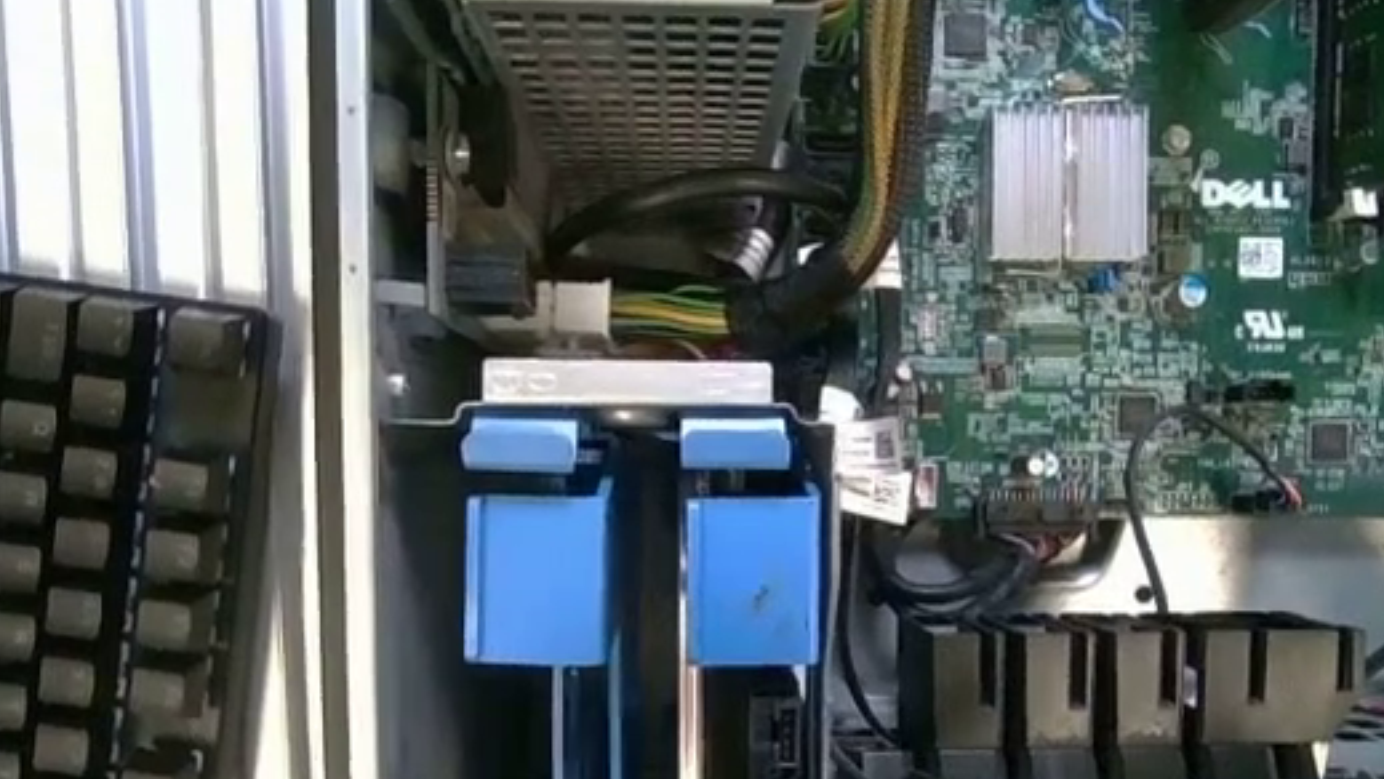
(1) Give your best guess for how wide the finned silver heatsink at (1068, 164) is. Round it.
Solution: 2 inches
